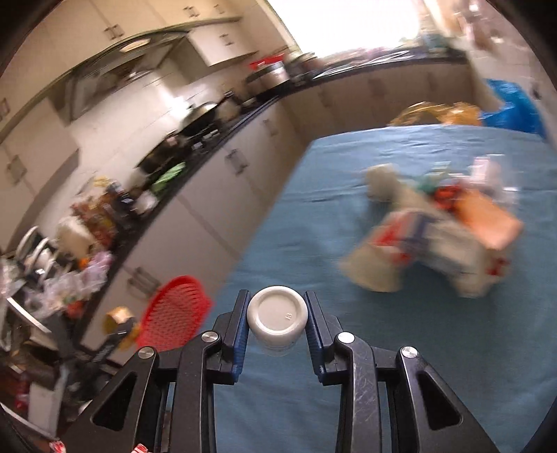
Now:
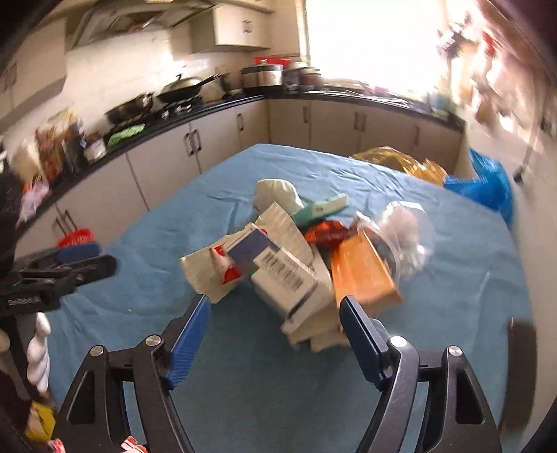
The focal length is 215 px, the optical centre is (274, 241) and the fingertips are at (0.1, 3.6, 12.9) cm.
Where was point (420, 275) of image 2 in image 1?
[517, 210]
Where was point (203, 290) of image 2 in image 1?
[376, 284]
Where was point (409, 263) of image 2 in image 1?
[509, 202]
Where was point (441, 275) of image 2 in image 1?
[528, 205]
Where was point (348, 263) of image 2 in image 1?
[472, 216]
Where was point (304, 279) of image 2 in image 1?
[466, 239]
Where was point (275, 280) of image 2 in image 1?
[452, 246]
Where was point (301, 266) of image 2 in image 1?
[457, 229]
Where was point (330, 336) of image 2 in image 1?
[485, 279]
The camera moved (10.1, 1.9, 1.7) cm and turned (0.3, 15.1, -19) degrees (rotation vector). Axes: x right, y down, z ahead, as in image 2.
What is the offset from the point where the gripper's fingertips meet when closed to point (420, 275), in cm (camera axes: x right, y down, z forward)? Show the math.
In image 1: (517, 210)
Lens distortion: too large to triangulate
Depth ~ 21.9 cm
Right of the camera ~ 18.2 cm
Down from the camera ~ 4.3 cm
From the fingertips = (right, down, depth) - fingertips = (18.2, 4.3, 21.9) - (0.1, 3.6, 12.9) = (18.1, 0.7, 9.0) cm
Between the fingers? no
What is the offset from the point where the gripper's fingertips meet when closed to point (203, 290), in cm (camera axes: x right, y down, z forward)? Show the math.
In image 1: (376, 284)
Lens distortion: too large to triangulate
Depth ~ 20.9 cm
Right of the camera ~ -7.3 cm
Down from the camera ~ 5.1 cm
From the fingertips = (right, down, depth) - fingertips = (-7.3, 5.1, 20.9) - (0.1, 3.6, 12.9) = (-7.4, 1.5, 8.0) cm
Between the fingers? no
